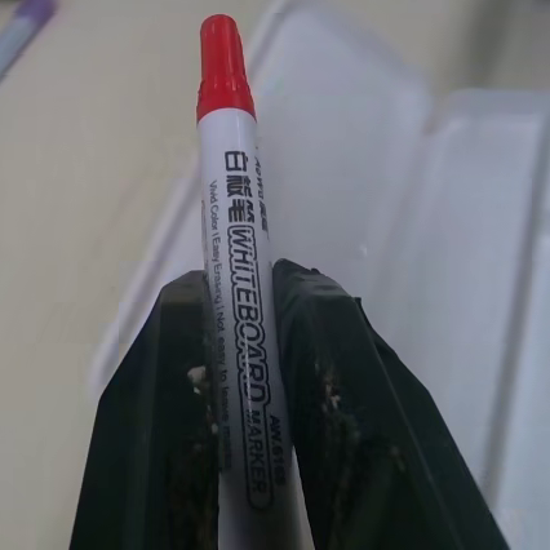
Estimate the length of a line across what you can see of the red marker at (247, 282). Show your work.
True size ≈ 1.1 cm
Endpoints: (208, 284), (271, 281)
Size in pixels = √((271 - 208)² + (284 - 281)²) = 63 px
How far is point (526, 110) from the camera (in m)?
0.221
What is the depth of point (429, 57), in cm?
26.2
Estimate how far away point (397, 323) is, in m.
0.192
